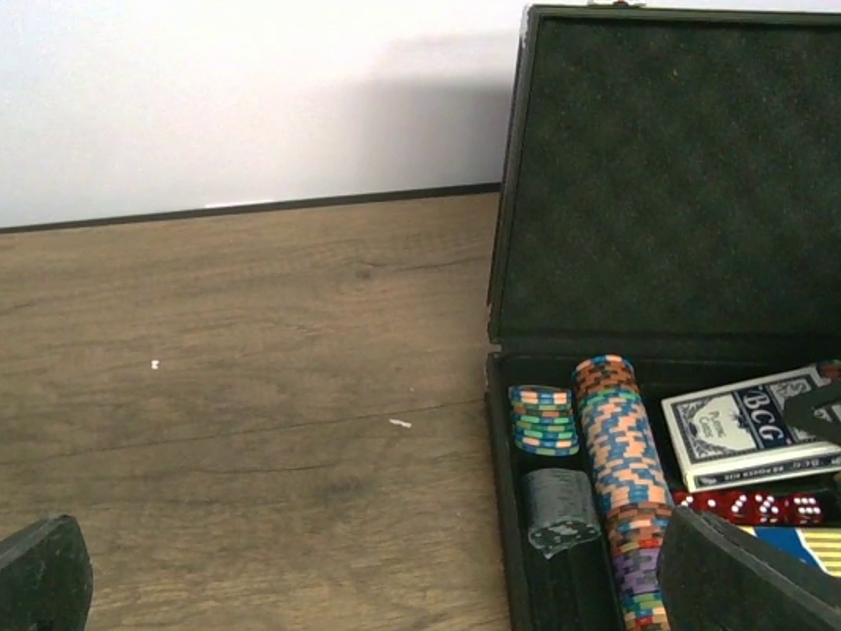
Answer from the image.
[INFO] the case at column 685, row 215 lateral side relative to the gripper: Right.
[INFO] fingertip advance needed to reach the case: 30.0 cm.
